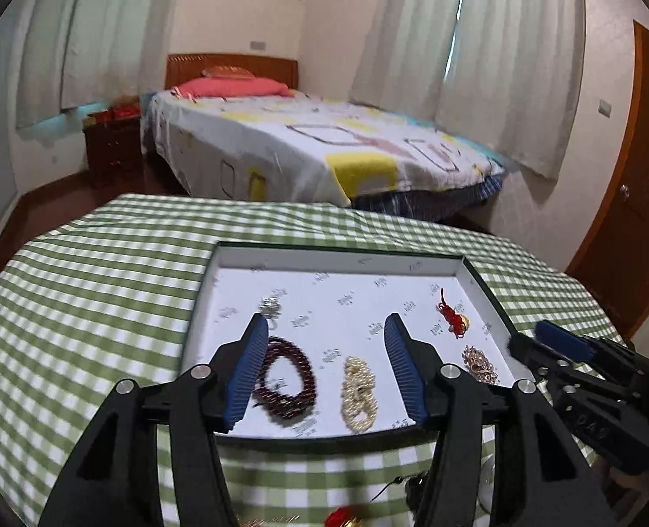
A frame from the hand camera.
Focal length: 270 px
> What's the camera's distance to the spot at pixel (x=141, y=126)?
1.493 m
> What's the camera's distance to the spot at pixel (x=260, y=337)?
0.106 m
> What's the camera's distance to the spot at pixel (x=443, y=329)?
0.279 m
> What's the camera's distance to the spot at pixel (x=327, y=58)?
1.992 m
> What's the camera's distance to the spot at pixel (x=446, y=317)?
0.293 m
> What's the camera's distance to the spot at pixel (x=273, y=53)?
2.056 m
